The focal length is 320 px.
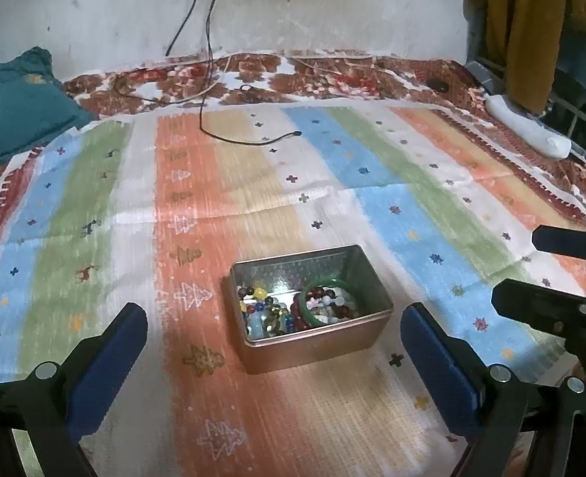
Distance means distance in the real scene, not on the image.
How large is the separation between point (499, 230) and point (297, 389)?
456 millimetres

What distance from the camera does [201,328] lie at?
31.1cm

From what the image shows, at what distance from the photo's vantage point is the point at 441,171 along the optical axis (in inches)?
24.50

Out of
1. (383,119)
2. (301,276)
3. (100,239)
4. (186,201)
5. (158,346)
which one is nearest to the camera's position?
(158,346)

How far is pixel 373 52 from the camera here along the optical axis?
109.6cm

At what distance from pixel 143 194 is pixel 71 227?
0.132 meters

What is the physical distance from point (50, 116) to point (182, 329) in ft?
2.327

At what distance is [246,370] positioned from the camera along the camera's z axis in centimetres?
28.5

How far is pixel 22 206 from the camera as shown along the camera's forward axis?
1.362 ft

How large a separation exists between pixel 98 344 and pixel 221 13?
1.127m

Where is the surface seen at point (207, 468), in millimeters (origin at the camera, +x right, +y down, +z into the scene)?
(-67, 191, 203)

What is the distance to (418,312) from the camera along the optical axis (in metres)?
0.104

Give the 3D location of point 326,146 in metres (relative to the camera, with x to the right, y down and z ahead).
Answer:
(0.071, -0.192, 0.640)

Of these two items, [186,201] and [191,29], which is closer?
[186,201]

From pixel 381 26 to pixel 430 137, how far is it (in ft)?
2.103

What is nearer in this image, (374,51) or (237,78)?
(237,78)

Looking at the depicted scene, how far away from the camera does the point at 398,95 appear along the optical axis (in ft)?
3.161

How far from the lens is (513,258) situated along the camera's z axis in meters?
0.436

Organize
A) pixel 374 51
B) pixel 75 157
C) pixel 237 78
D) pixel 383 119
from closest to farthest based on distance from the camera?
pixel 75 157 → pixel 383 119 → pixel 237 78 → pixel 374 51

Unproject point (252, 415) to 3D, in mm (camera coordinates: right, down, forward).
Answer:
(-34, 160, 250)

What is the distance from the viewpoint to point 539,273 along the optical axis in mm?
411

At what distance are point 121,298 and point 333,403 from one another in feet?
0.844

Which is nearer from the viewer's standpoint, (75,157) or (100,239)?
(100,239)
